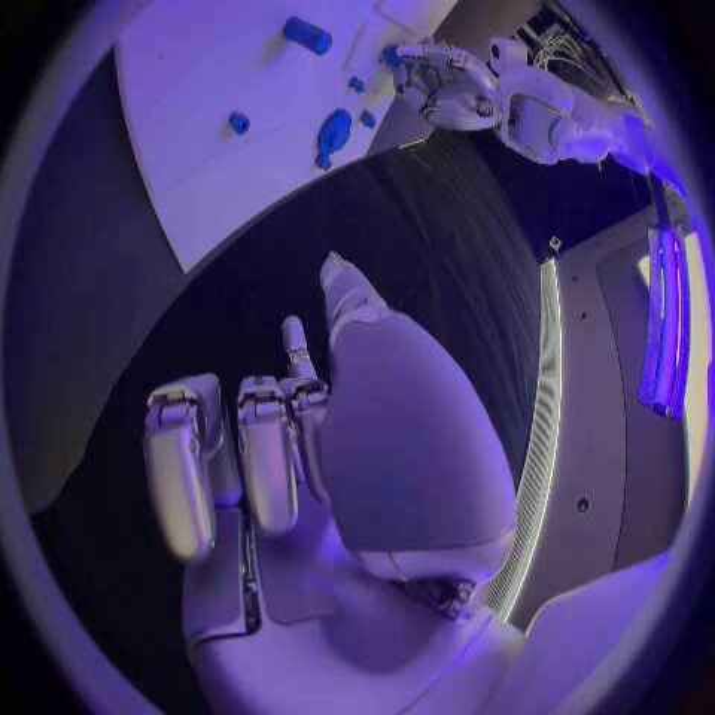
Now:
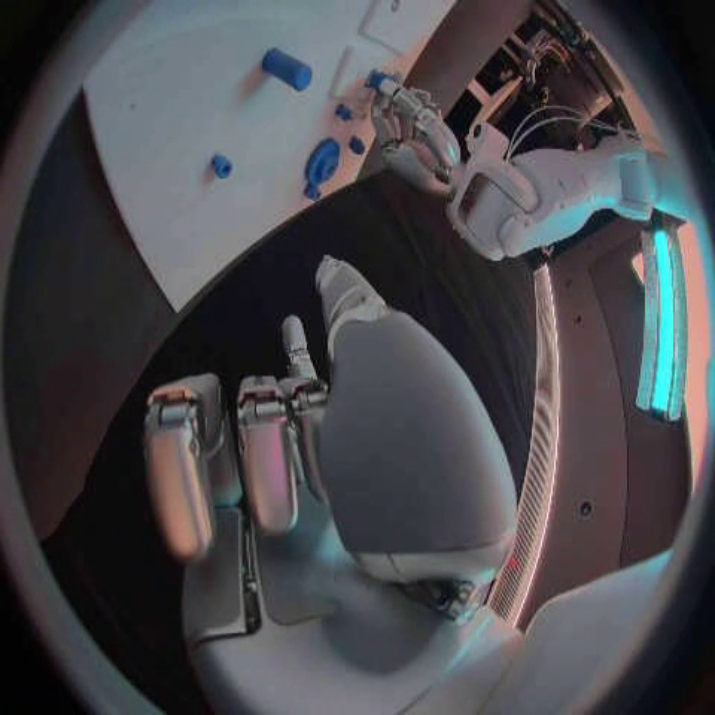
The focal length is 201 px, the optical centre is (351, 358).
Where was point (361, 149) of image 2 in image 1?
[372, 123]
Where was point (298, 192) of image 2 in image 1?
[310, 160]
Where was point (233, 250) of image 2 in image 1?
[243, 214]
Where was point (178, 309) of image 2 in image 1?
[185, 269]
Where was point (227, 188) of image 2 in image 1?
[243, 146]
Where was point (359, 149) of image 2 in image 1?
[371, 123]
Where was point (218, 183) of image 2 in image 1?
[235, 140]
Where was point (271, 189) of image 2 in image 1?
[284, 154]
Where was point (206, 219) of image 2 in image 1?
[220, 176]
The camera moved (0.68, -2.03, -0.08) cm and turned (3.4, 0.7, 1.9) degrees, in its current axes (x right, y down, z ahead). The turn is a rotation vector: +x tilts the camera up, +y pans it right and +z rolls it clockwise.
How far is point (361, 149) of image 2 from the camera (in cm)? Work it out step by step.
In image 1: (372, 123)
Lens distortion: too large to triangulate
Depth ≈ 25.1 cm
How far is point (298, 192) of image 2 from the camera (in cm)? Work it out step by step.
In image 1: (310, 160)
Lens distortion: too large to triangulate
Depth ≈ 25.1 cm
